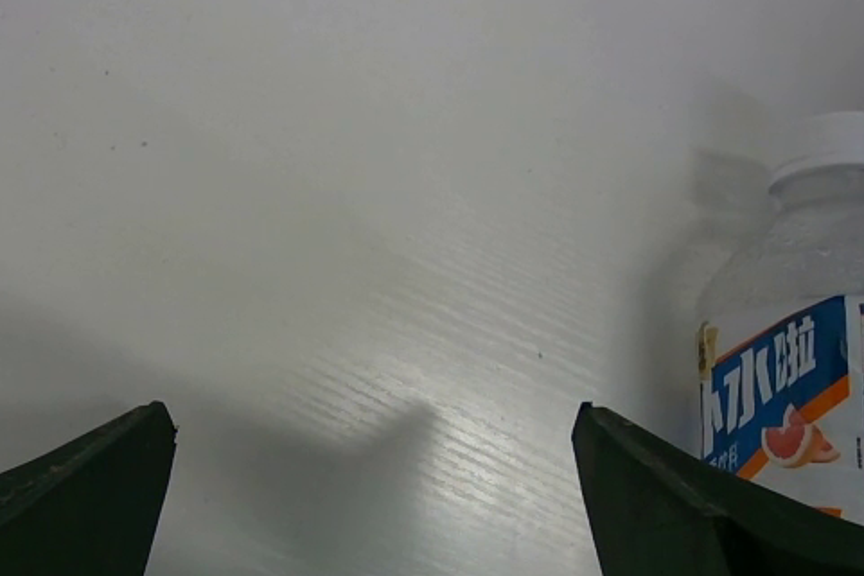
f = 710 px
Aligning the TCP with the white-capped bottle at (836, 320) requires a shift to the right.
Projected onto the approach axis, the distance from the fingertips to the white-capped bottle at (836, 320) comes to 2.8 centimetres.
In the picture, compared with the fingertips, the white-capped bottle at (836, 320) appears higher.
